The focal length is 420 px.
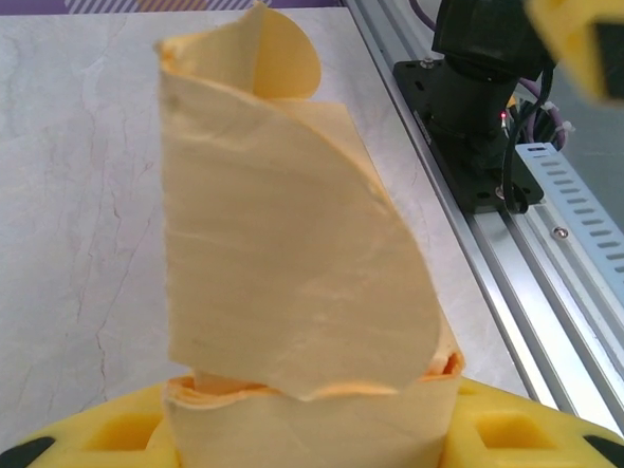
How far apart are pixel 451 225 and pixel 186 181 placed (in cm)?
29.2

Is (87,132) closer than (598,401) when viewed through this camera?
No

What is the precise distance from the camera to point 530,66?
0.920 feet

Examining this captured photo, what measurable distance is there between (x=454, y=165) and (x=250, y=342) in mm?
320

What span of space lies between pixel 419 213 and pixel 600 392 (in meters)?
0.16

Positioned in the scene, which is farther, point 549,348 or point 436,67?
point 436,67

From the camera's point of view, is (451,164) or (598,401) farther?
(451,164)

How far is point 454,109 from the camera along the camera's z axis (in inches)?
13.53

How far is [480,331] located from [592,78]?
0.21 metres

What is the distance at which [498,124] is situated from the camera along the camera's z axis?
35.8 cm

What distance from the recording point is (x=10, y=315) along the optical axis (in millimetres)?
253

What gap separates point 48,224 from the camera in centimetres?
29.5

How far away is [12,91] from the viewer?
38.2 centimetres

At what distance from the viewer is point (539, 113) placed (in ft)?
1.30

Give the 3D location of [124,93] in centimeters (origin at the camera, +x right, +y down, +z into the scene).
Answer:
(-17.6, -13.2, 39.0)

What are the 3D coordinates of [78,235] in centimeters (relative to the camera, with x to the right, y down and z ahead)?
(-16.4, 0.1, 29.1)

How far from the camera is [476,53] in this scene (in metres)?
0.28
